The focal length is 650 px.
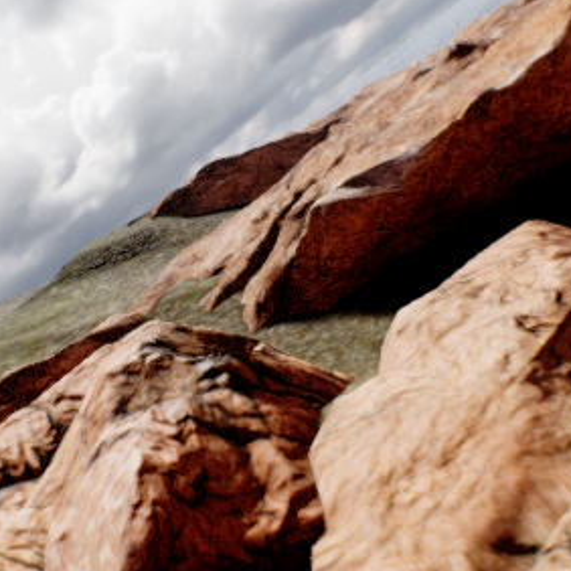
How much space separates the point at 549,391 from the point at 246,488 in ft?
28.4

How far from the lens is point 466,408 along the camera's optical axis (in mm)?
19718

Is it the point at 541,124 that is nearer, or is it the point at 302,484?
the point at 302,484

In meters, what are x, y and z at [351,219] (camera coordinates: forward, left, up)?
(37.08, -3.25, 3.62)

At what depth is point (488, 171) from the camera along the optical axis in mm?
40941

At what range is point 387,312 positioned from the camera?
34.4 m

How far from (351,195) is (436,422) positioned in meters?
20.1

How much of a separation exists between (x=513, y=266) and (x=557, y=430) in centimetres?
914

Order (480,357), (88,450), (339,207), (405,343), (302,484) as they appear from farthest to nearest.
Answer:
1. (339,207)
2. (405,343)
3. (88,450)
4. (480,357)
5. (302,484)

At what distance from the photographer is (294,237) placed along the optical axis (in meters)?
39.7

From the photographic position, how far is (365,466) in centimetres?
1909

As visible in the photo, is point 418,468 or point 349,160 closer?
point 418,468

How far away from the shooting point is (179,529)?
17207 mm

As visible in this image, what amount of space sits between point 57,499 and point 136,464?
7.71 meters

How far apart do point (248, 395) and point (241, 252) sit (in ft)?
87.4

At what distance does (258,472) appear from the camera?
2020 cm

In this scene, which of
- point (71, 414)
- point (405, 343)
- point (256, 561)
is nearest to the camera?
point (256, 561)

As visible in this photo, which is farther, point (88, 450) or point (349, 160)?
point (349, 160)

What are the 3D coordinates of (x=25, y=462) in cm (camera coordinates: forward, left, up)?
(2834, 1202, -825)

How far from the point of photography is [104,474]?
786 inches

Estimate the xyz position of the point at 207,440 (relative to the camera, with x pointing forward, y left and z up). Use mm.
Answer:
(20645, 2588, -4919)

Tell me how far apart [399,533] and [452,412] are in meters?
4.44

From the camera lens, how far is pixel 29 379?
133ft
